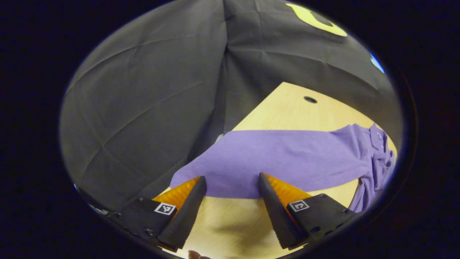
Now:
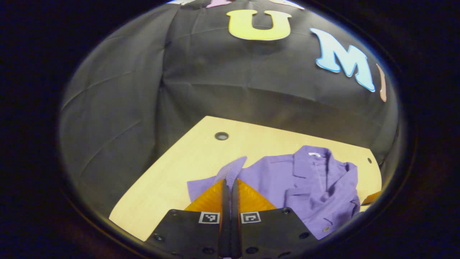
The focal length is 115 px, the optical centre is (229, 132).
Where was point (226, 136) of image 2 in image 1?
[313, 100]
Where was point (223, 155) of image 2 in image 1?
[323, 117]
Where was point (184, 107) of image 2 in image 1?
[255, 74]
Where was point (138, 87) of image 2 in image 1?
[203, 48]
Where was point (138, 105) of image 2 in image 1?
[202, 65]
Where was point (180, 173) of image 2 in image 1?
[293, 127]
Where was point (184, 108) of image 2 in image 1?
[254, 75]
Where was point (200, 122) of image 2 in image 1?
[282, 87]
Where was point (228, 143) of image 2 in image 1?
[320, 107]
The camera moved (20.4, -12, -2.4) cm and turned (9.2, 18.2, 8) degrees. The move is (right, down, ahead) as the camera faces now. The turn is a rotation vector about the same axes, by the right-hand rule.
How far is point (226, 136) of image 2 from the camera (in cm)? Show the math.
Same point in image 1: (313, 100)
Lens distortion: too large to triangulate
Estimated depth ≈ 47.1 cm
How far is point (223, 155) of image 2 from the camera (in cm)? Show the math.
Same point in image 1: (323, 117)
Lens distortion: too large to triangulate
Estimated depth ≈ 37.1 cm
